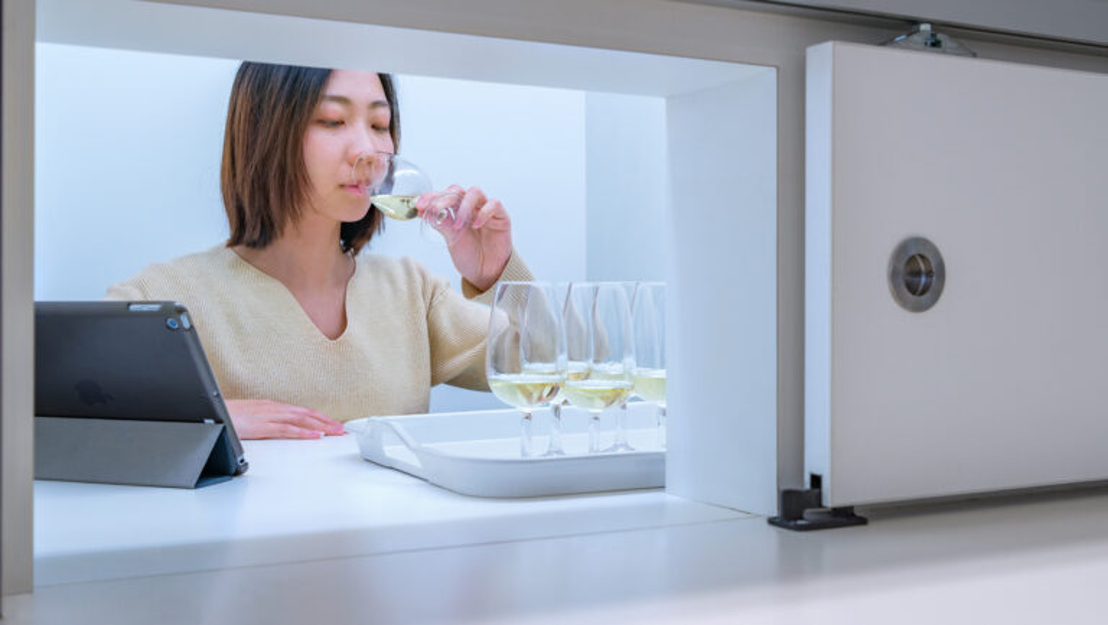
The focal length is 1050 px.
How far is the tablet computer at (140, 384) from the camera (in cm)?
125.5
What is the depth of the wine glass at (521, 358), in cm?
108.4
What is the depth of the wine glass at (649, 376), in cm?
119.4
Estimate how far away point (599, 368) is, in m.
1.128
